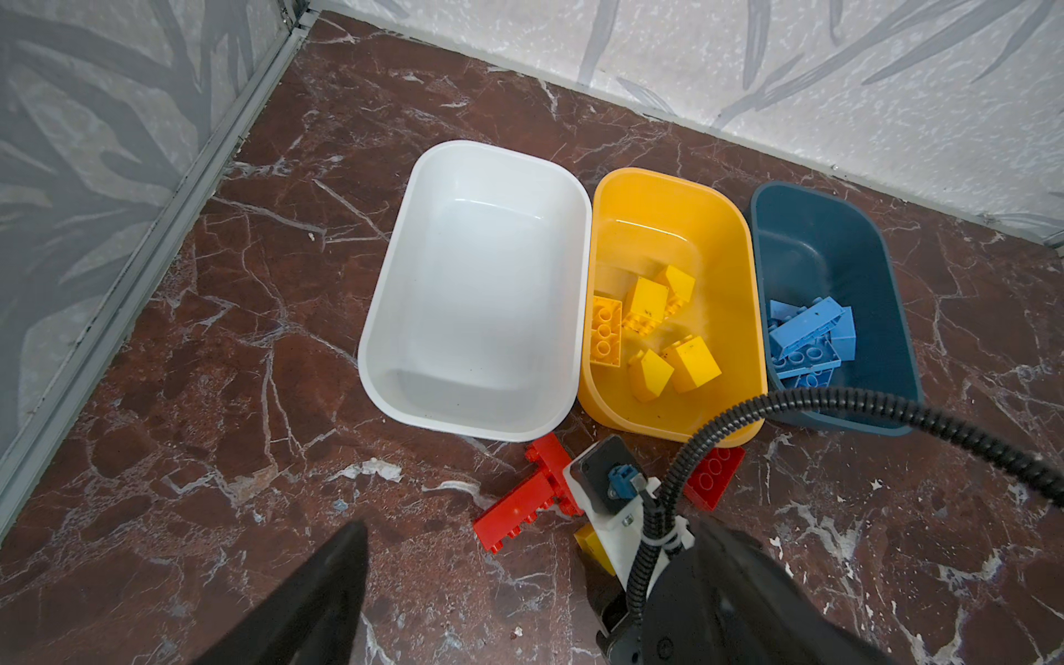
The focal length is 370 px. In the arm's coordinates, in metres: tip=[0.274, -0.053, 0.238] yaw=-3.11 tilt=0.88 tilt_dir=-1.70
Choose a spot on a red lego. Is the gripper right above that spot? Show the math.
Red lego: at (715, 472)
Where the gripper would land: (472, 515)
Offset right in the picture ~ 0.212 m
Offset up in the picture ~ 0.030 m
Picture right, in the arm's axes = (cos(yaw), sin(yaw)) = (cos(-3.11), sin(-3.11)) = (-1.000, -0.032)
Picture up, in the arm's axes = (-sin(yaw), cos(yaw)) = (0.032, -1.000)
Move = offset right * picture right + offset up * picture up = 0.212 * (-1.000, -0.032) + 0.030 * (0.032, -1.000) = (-0.211, -0.037) m
Target = tip + move = (0.274, -0.053) + (-0.211, -0.037) = (0.063, -0.090) m
Length of the move = sqrt((-0.211)**2 + (-0.037)**2) = 0.214 m
Lined up (within 0.02 m)? 0.214 >= 0.02, so no
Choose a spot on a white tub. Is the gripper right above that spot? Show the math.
White tub: at (474, 322)
Where the gripper would land: (472, 515)
Offset right in the picture ~ -0.007 m
Offset up in the picture ~ 0.156 m
Picture right, in the arm's axes = (cos(yaw), sin(yaw)) = (cos(-3.11), sin(-3.11)) = (-1.000, -0.032)
Picture up, in the arm's axes = (-sin(yaw), cos(yaw)) = (0.032, -1.000)
Move = offset right * picture right + offset up * picture up = -0.007 * (-1.000, -0.032) + 0.156 * (0.032, -1.000) = (0.012, -0.156) m
Target = tip + move = (0.274, -0.053) + (0.012, -0.156) = (0.286, -0.209) m
Length of the move = sqrt(0.012**2 + (-0.156)**2) = 0.156 m
Lined up (within 0.02 m)? 0.156 >= 0.02, so no
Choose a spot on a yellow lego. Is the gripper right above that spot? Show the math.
Yellow lego: at (689, 356)
Where the gripper would land: (472, 515)
Offset right in the picture ~ 0.192 m
Offset up in the picture ~ 0.125 m
Picture right, in the arm's axes = (cos(yaw), sin(yaw)) = (cos(-3.11), sin(-3.11)) = (-1.000, -0.032)
Picture up, in the arm's axes = (-sin(yaw), cos(yaw)) = (0.032, -1.000)
Move = offset right * picture right + offset up * picture up = 0.192 * (-1.000, -0.032) + 0.125 * (0.032, -1.000) = (-0.188, -0.131) m
Target = tip + move = (0.274, -0.053) + (-0.188, -0.131) = (0.086, -0.184) m
Length of the move = sqrt((-0.188)**2 + (-0.131)**2) = 0.229 m
Lined up (within 0.02 m)? 0.229 >= 0.02, so no
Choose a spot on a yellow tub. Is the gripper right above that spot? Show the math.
Yellow tub: at (663, 223)
Where the gripper would land: (472, 515)
Offset right in the picture ~ 0.197 m
Offset up in the picture ~ 0.279 m
Picture right, in the arm's axes = (cos(yaw), sin(yaw)) = (cos(-3.11), sin(-3.11)) = (-1.000, -0.032)
Picture up, in the arm's axes = (-sin(yaw), cos(yaw)) = (0.032, -1.000)
Move = offset right * picture right + offset up * picture up = 0.197 * (-1.000, -0.032) + 0.279 * (0.032, -1.000) = (-0.188, -0.285) m
Target = tip + move = (0.274, -0.053) + (-0.188, -0.285) = (0.086, -0.338) m
Length of the move = sqrt((-0.188)**2 + (-0.285)**2) = 0.341 m
Lined up (within 0.02 m)? 0.341 >= 0.02, so no
